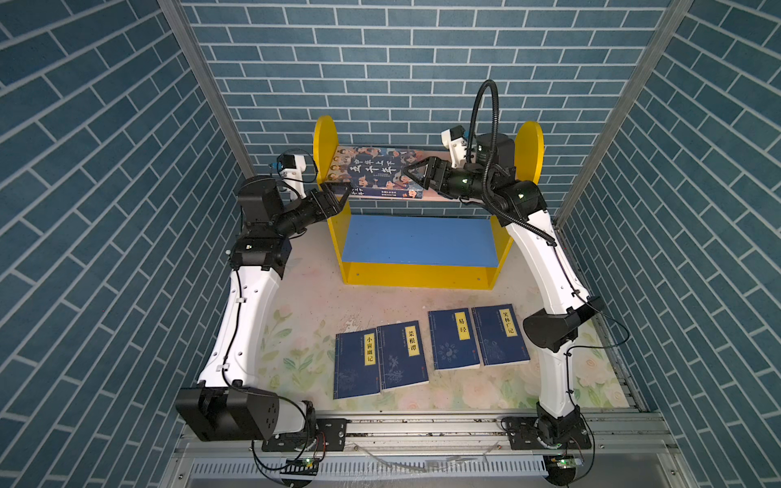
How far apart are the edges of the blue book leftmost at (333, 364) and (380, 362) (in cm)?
13.4
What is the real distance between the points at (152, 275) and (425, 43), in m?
0.871
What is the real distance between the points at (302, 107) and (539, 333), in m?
0.904
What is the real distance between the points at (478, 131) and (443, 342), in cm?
68.3
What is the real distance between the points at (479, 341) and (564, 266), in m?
0.471
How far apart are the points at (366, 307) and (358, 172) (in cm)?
45.6
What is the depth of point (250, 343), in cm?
43.2
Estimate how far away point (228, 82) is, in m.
0.872
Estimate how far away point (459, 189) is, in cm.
61.9
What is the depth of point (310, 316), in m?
0.972
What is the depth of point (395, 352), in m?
0.877
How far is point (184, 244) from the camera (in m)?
0.779
